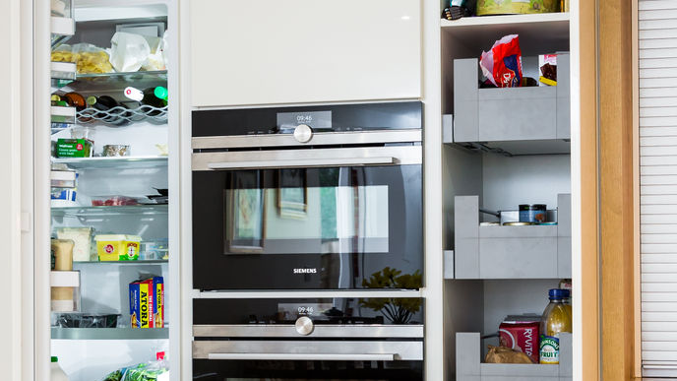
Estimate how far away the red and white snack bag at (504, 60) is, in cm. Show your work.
Edges: (506, 35), (506, 87)
Real span ≈ 13.0 cm
Apparent span = 87 − 35 = 52 px
Focal length ≈ 1150 px
Distance from the camera = focal length × real span ÷ apparent span = 1150 × 13.0 ÷ 52 = 287.5 cm
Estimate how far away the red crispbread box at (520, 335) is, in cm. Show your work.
Edges: (531, 313), (531, 361)
Real span ≈ 12.1 cm
Apparent span = 361 − 313 = 48 px
Distance from the camera = focal length × real span ÷ apparent span = 1150 × 12.1 ÷ 48 = 289.9 cm
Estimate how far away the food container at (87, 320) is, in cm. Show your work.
Edges: (56, 319), (117, 319)
Real span ≈ 17.3 cm
Apparent span = 117 − 56 = 61 px
Distance from the camera = focal length × real span ÷ apparent span = 1150 × 17.3 ÷ 61 = 326.1 cm
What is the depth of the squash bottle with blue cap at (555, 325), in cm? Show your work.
Edges: (561, 287), (552, 363)
Real span ≈ 19.2 cm
Apparent span = √((561 − 552)² + (363 − 287)²) = 77 px
Distance from the camera = focal length × real span ÷ apparent span = 1150 × 19.2 ÷ 77 = 286.8 cm
